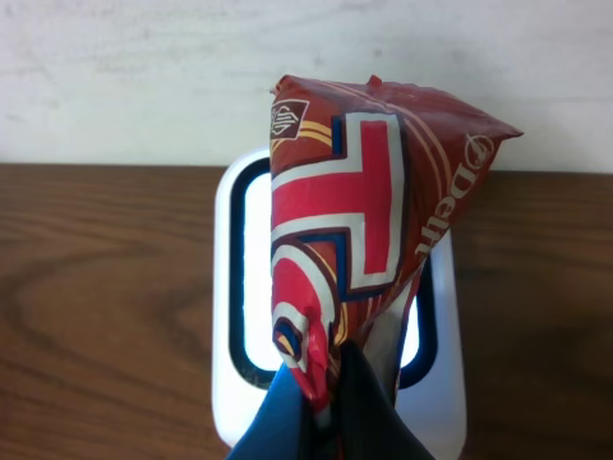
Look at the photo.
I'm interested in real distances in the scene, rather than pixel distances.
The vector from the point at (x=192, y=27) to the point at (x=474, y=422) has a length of twenty-two centimetres.
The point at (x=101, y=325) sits twenty-four centimetres from the camera.
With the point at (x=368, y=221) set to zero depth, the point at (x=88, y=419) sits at fourteen centimetres.
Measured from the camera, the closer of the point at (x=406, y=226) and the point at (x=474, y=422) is the point at (x=406, y=226).
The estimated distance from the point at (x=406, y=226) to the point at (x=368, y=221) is one centimetre.
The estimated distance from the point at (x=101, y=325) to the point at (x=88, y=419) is five centimetres.
